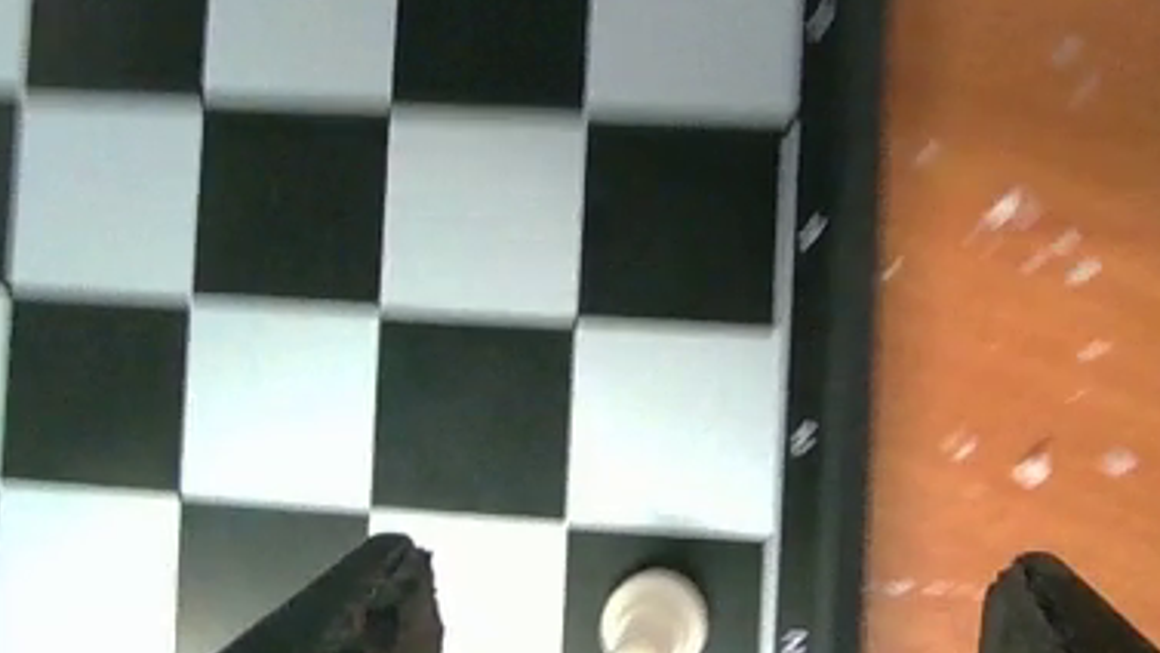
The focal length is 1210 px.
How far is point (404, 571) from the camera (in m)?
0.088
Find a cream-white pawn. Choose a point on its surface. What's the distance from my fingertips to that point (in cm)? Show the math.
Where the fingertips would meet: at (725, 599), depth ≈ 9.6 cm
Cream-white pawn: at (656, 611), depth ≈ 18.0 cm
Ahead = object depth - fingertip depth = 18.0 - 9.6 = 8.4 cm
Right of the fingertips ≈ -0.9 cm
Down from the fingertips ≈ 3.1 cm
Distance = sqrt(ahead^2 + right^2 + down^2) = sqrt(8.4^2 + (-0.9)^2 + 3.1^2) = 9.0 cm
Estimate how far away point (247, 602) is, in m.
0.191
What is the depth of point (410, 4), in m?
0.193
